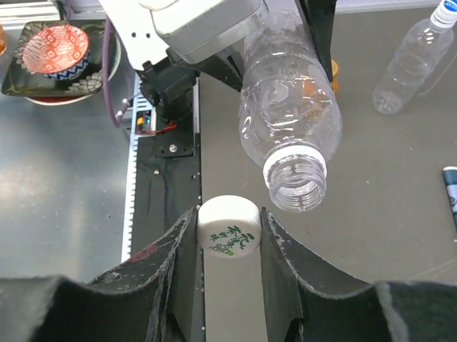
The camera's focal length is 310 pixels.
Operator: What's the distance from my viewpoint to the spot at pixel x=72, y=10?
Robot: About 72.3 centimetres
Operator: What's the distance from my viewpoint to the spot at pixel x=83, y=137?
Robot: About 59.4 centimetres
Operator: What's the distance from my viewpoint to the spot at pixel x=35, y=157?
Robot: About 58.2 centimetres
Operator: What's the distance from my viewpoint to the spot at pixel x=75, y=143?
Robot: About 58.9 centimetres
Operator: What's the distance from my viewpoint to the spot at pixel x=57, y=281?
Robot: About 3.5 centimetres
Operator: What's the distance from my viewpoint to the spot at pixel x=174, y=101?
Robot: About 52.2 centimetres
